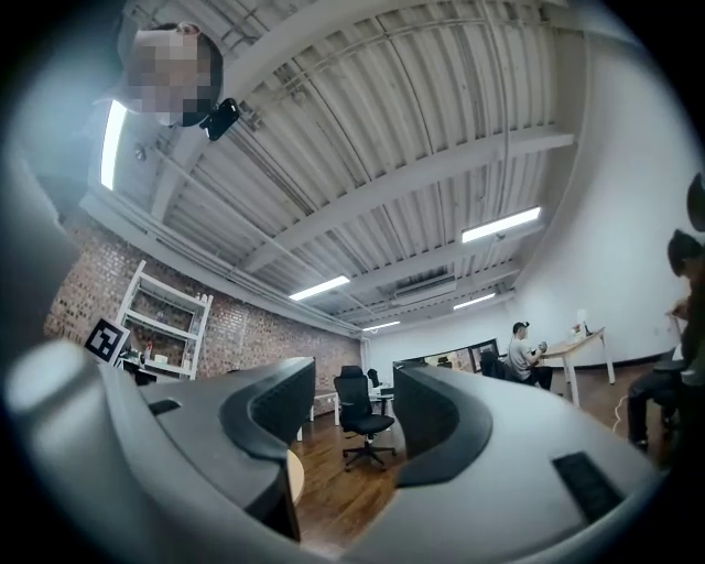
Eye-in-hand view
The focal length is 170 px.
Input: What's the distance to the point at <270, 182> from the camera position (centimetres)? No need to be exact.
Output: 170 cm
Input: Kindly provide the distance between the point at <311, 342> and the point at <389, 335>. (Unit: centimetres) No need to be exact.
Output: 273 cm
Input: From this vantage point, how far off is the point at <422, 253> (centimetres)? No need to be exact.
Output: 310 cm
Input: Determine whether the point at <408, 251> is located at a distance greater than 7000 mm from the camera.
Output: no
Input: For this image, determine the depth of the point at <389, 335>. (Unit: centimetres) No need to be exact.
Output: 563 cm
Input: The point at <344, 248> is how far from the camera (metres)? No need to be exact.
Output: 2.86 m
